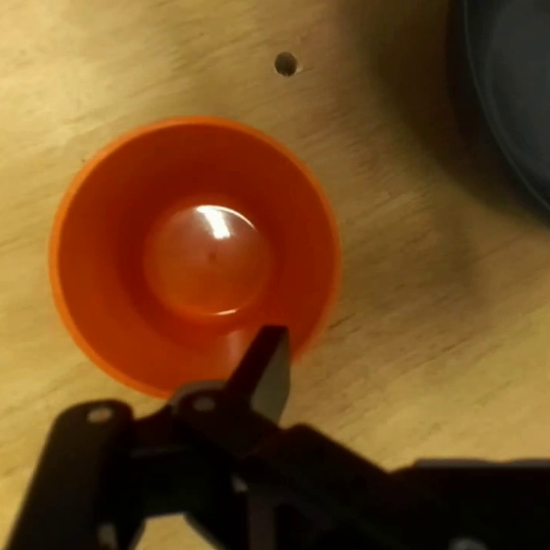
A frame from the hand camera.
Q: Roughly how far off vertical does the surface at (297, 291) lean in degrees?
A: 24
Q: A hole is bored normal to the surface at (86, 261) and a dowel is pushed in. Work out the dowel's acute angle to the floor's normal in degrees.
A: 69
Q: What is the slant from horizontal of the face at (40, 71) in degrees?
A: 0
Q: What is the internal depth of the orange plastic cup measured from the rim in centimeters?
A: 4.4
